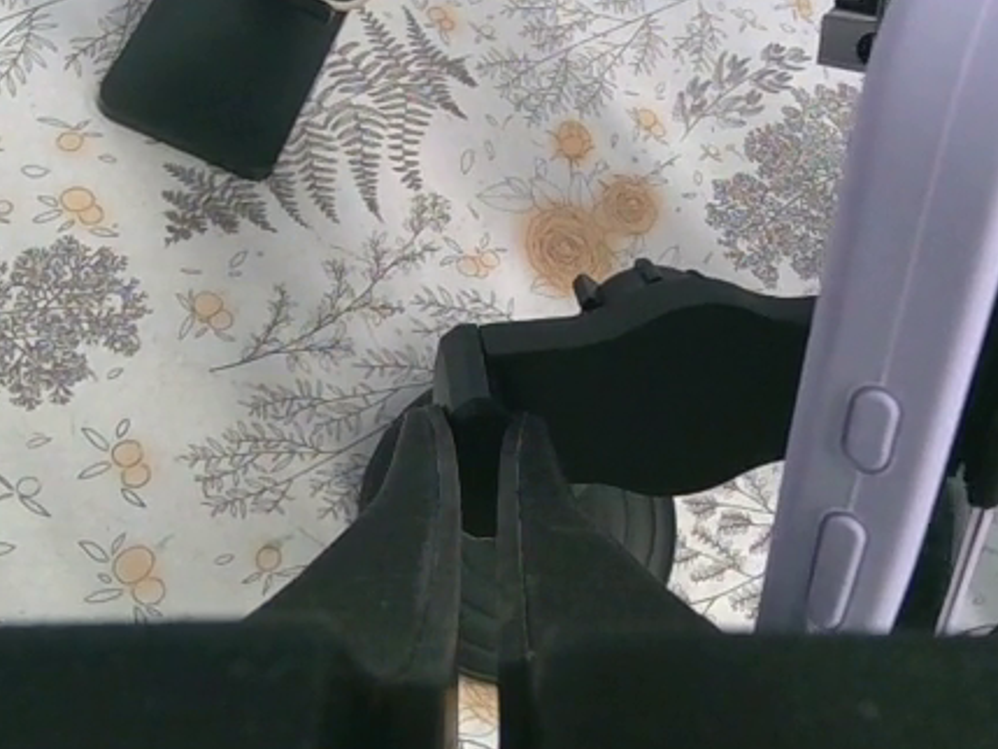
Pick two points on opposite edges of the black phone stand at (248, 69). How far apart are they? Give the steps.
Actual span ~ 6.9 cm
Edges: (143, 19), (306, 97)
Span in the image = sqrt((306 - 143)**2 + (97 - 19)**2) = 181 px
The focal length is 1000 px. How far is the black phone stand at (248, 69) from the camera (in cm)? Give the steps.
Distance from the camera = focal length * actual span / span in the image = 1000 * 6.9 / 181 = 38.1 cm
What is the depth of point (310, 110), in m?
0.410
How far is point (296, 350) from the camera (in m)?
0.369
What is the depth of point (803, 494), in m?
0.084
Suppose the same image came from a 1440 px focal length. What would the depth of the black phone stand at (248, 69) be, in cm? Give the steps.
Distance from the camera = focal length * actual span / span in the image = 1440 * 6.9 / 181 = 54.9 cm
